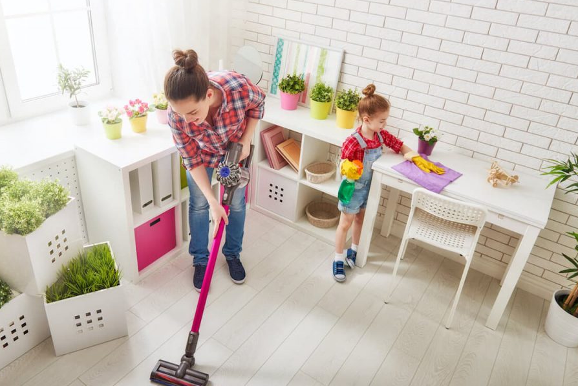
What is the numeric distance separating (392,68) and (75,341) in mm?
2193

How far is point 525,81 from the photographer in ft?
7.64

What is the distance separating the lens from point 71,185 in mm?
2395

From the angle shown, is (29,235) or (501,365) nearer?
(29,235)

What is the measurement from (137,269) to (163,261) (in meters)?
0.21

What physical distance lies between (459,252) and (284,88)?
4.73 feet

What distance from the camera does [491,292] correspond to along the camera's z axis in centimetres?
270

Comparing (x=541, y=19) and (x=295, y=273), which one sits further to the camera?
(x=295, y=273)

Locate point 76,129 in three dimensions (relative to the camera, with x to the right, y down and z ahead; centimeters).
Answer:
(-117, -35, 250)

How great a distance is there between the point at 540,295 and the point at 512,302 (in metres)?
0.20

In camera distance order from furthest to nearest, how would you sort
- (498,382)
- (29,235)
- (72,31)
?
(72,31), (498,382), (29,235)

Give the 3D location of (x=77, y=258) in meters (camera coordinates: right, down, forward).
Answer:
(-0.97, 0.30, 2.10)

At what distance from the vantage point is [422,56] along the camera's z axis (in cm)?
256

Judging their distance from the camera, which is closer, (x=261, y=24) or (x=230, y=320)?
(x=230, y=320)

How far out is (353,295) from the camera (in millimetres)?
2588

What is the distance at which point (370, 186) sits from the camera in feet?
8.44

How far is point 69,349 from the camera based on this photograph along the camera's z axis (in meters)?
2.09

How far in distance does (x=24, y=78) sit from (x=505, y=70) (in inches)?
101

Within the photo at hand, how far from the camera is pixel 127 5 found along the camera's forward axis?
258cm

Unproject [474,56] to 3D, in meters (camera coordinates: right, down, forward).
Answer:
(0.98, -0.72, 2.42)

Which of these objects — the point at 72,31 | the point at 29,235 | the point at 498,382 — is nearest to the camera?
the point at 29,235

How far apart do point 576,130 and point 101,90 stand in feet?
8.89

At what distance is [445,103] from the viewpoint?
2.59m
